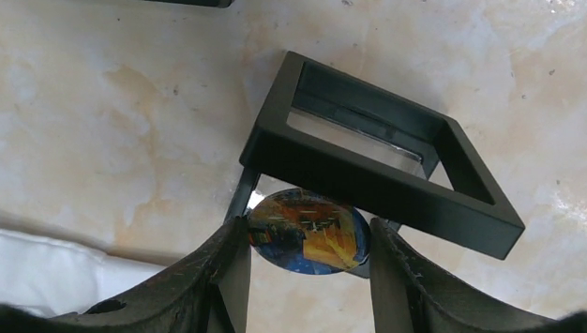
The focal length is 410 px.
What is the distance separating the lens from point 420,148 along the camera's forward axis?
0.505 ft

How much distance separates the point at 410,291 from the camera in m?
0.082

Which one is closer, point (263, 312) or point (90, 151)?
point (90, 151)

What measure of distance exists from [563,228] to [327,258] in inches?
4.49

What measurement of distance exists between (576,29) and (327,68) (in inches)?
3.58

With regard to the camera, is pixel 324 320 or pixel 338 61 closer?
pixel 338 61

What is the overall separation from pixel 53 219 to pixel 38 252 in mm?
16

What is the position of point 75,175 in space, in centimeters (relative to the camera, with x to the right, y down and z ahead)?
(-9.4, 0.4, 18.2)

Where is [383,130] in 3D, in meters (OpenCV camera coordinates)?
(0.034, -0.013, 0.151)

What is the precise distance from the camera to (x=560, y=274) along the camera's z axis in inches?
7.19

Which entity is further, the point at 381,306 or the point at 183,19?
the point at 183,19

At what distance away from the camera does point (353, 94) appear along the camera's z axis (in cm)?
14.4

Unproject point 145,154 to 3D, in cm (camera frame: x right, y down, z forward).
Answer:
(-6.2, -0.5, 17.5)

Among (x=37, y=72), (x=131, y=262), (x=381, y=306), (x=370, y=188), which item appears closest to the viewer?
(x=370, y=188)

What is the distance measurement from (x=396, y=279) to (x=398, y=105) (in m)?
0.072

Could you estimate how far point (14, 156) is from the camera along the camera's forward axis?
18.0 centimetres

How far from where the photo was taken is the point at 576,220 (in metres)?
0.170

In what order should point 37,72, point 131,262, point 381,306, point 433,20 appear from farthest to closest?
point 131,262
point 37,72
point 433,20
point 381,306

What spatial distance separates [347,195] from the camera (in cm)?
9.1

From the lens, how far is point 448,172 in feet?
0.422

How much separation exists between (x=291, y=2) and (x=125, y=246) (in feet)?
0.440

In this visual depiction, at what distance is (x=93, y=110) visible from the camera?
0.552ft

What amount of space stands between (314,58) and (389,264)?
0.272 ft
